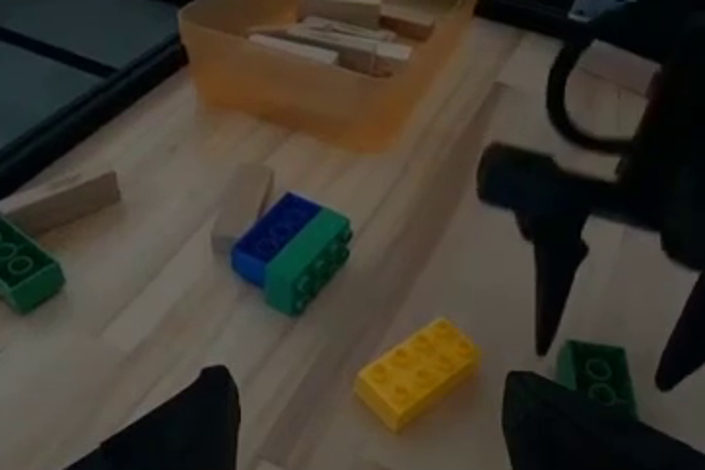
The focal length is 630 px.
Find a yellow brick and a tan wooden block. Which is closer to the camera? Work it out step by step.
Yellow brick: pixel (428, 364), depth ~ 33.4 cm
Tan wooden block: pixel (49, 204), depth ~ 39.8 cm
Comparison: 33.4 < 39.8
Closer: yellow brick
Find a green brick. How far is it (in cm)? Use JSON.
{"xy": [10, 261], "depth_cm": 36.2}
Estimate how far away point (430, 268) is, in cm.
40.6
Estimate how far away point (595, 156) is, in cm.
49.7
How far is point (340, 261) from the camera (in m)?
0.395
